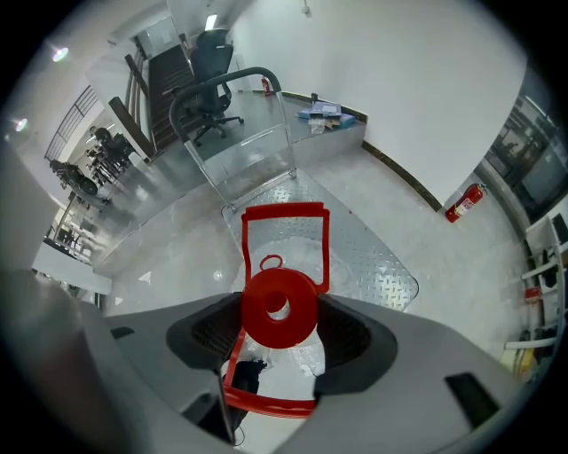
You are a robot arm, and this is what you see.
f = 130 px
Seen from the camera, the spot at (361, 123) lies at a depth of 105.6 cm.
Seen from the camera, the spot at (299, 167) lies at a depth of 113.8 cm.
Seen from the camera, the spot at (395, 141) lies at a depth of 88.5 cm.
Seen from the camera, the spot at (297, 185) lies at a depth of 84.0 cm.
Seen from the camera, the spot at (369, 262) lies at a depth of 55.5 cm.
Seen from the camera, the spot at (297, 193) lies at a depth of 80.7 cm.
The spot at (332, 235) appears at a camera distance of 64.9 cm.
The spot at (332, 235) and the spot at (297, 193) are 33.4 cm apart.
